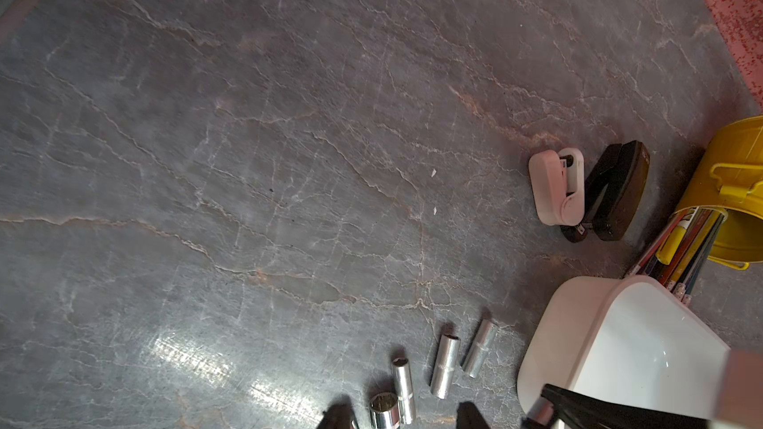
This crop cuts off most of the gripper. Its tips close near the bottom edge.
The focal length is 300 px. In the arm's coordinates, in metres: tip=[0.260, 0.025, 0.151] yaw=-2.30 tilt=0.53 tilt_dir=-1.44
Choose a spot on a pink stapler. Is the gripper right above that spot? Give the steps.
Pink stapler: at (554, 187)
Going straight down, the gripper lands at: (334, 305)
Error right in the picture ≈ 0.189 m
Error up in the picture ≈ 0.087 m
Picture right, in the arm's axes = (cos(yaw), sin(yaw)) = (cos(-2.30), sin(-2.30)) = (-0.666, -0.746)
Picture up, in the arm's axes = (-sin(yaw), cos(yaw)) = (0.746, -0.666)
Move = error right * picture right + error up * picture up = 0.189 * (-0.666, -0.746) + 0.087 * (0.746, -0.666) = (-0.061, -0.199) m
New position = tip + move = (0.260, 0.025) + (-0.061, -0.199) = (0.199, -0.174) m
Distance to move = sqrt((-0.061)^2 + (-0.199)^2) = 0.208 m
Lined up (within 0.02 m)? 0.208 >= 0.02, so no
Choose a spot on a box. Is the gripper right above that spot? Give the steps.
Box: at (559, 317)
Going straight down, the gripper lands at: (334, 305)
Error right in the picture ≈ 0.196 m
Error up in the picture ≈ -0.023 m
Picture right, in the arm's axes = (cos(yaw), sin(yaw)) = (cos(-2.30), sin(-2.30)) = (-0.666, -0.746)
Picture up, in the arm's axes = (-sin(yaw), cos(yaw)) = (0.746, -0.666)
Move = error right * picture right + error up * picture up = 0.196 * (-0.666, -0.746) + (-0.023) * (0.746, -0.666) = (-0.148, -0.131) m
New position = tip + move = (0.260, 0.025) + (-0.148, -0.131) = (0.112, -0.106) m
Distance to move = sqrt((-0.148)^2 + (-0.131)^2) = 0.198 m
Lined up (within 0.02 m)? 0.198 >= 0.02, so no
